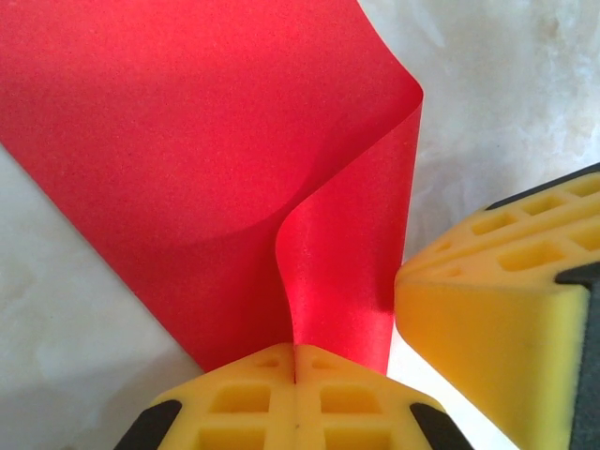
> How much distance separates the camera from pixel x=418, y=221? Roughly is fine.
~12 centimeters
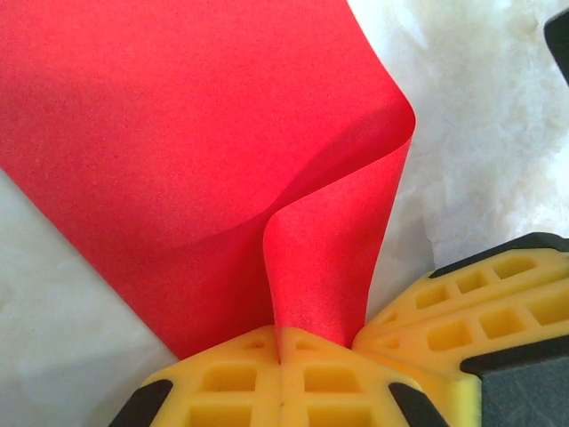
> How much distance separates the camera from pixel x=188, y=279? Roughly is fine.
~8 centimeters
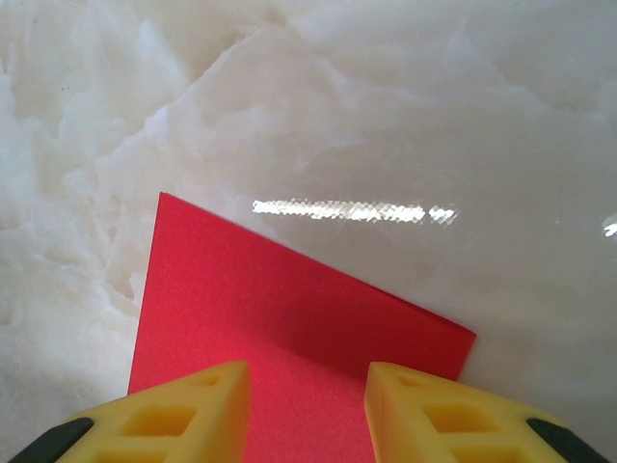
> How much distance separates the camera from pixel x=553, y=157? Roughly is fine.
~7 centimeters
